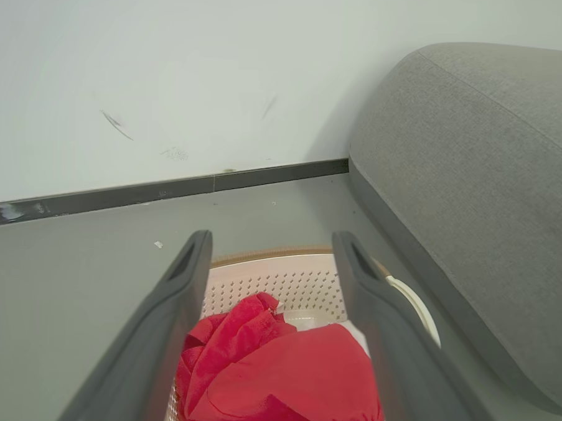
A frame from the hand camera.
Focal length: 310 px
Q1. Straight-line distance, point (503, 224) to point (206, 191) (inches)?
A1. Around 19.7 in

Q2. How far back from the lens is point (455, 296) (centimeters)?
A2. Around 45.7 cm

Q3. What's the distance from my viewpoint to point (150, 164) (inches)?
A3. Around 21.1 in

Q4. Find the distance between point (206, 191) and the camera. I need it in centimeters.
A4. Around 63.0 cm

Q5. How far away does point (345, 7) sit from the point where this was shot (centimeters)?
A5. Around 44.9 cm

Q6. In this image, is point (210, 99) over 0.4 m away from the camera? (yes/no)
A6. Yes

